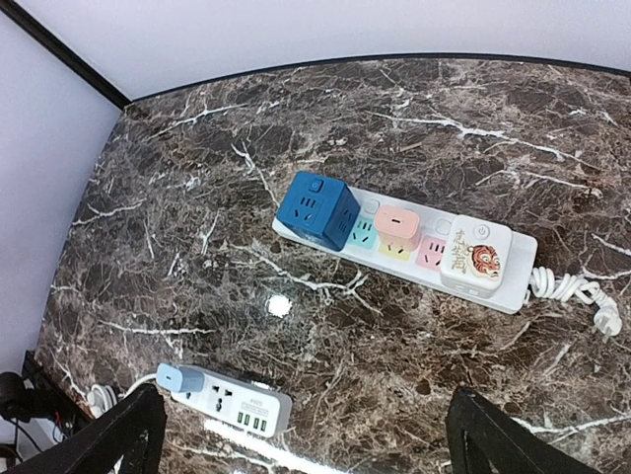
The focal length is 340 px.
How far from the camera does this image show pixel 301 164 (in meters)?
0.471

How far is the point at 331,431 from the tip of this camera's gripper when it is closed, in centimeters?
28.6

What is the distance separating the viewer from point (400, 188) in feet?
1.314

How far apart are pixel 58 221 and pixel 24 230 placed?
10.1cm

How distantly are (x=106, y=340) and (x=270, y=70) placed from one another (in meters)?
0.577

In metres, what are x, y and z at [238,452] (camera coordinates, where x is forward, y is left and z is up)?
(0.357, 0.085, -0.267)

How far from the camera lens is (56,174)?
683 mm

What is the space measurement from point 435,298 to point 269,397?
208mm

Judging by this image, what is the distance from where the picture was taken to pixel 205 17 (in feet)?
1.674

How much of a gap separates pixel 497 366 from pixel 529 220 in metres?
0.165

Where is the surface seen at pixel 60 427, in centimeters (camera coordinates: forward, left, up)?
(47.6, 49.0, -37.7)

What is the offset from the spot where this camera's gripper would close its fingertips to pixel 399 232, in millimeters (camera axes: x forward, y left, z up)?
(214, -87, 57)

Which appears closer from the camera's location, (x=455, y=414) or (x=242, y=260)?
(x=455, y=414)

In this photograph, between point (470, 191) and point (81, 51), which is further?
point (81, 51)

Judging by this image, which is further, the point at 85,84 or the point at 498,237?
the point at 85,84

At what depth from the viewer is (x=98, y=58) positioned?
658mm

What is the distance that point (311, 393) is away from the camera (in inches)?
13.94

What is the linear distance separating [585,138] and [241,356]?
529 millimetres

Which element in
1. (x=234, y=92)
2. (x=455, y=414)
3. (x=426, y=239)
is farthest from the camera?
(x=234, y=92)

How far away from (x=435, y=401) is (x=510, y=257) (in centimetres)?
16.4

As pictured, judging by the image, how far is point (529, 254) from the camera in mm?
287

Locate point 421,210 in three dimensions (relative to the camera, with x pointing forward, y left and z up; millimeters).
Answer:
(350, -124, 29)

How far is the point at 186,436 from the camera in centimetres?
38.9

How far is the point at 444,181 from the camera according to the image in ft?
1.250

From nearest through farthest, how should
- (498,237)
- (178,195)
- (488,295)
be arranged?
(498,237), (488,295), (178,195)

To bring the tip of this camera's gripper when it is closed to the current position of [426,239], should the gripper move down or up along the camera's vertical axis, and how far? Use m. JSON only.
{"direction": "up", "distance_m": 0.050}

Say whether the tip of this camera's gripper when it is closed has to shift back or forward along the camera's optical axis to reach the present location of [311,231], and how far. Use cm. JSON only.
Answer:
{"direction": "forward", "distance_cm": 23.0}
